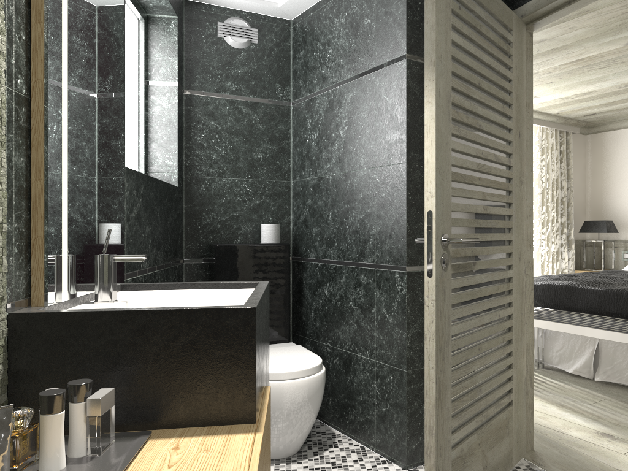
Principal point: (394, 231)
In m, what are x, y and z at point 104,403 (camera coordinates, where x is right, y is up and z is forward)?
(-0.70, -0.41, 1.28)

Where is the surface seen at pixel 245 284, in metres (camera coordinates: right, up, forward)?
(-0.62, -0.22, 2.21)

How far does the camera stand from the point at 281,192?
3.86 m

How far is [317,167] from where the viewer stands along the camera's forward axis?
359cm

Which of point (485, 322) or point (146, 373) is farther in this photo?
point (485, 322)

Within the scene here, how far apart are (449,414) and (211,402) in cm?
110

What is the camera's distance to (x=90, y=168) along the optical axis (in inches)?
71.1

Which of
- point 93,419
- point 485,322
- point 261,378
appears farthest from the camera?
point 93,419

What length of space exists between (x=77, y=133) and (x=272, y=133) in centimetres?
217

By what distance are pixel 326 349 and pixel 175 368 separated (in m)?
2.09

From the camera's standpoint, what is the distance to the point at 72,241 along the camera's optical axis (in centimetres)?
166

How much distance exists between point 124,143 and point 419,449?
2.10 m

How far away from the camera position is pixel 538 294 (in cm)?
504

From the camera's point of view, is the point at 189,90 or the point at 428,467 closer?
the point at 428,467

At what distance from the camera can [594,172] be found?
308 inches

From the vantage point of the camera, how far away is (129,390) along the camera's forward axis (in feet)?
4.67

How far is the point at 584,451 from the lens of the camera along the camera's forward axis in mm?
3083

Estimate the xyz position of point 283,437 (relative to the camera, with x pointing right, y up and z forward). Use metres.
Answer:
(-0.59, -1.10, 2.86)

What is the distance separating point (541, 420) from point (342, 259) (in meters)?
1.72

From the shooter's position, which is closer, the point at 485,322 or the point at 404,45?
the point at 485,322

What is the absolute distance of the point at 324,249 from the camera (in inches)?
139

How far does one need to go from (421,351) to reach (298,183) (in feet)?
5.21

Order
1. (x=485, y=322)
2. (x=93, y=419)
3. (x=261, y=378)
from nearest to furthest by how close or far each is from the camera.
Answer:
(x=261, y=378) < (x=485, y=322) < (x=93, y=419)
